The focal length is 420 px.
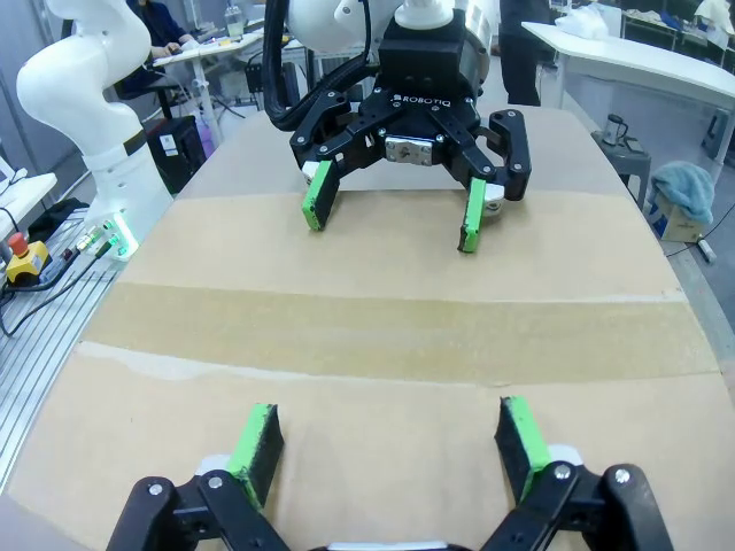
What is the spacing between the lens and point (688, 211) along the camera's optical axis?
150.8 cm

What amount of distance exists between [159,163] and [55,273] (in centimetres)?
149.6

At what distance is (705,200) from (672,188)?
177 mm

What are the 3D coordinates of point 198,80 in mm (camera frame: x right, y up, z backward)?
(-935, 1089, -1908)

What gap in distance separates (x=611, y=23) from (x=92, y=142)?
4.50 meters

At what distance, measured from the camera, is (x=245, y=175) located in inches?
21.18

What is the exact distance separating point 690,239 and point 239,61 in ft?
8.25

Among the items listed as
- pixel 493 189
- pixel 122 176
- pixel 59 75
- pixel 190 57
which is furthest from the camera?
pixel 190 57

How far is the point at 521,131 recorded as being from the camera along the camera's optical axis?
0.28 m

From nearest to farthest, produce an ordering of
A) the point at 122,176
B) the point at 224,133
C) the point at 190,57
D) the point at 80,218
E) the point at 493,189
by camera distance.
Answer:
the point at 493,189 < the point at 122,176 < the point at 80,218 < the point at 190,57 < the point at 224,133

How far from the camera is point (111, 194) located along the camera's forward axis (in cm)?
57.8

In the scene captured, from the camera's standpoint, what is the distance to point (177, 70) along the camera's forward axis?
2.04 m

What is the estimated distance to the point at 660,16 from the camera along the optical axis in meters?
4.17

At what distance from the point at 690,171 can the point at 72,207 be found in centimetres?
245.0

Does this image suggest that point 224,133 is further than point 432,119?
Yes

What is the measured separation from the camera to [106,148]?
522 millimetres

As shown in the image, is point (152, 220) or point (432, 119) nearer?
point (432, 119)

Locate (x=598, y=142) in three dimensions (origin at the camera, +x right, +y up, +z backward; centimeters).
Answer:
(97.2, 61.1, -154.3)

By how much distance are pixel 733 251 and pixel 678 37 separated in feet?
16.37

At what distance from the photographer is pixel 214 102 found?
2.09m

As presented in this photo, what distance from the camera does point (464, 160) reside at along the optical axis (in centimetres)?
26.4

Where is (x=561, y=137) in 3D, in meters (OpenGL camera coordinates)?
(0.284, 0.223, -0.559)

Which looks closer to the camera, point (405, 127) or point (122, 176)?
point (405, 127)
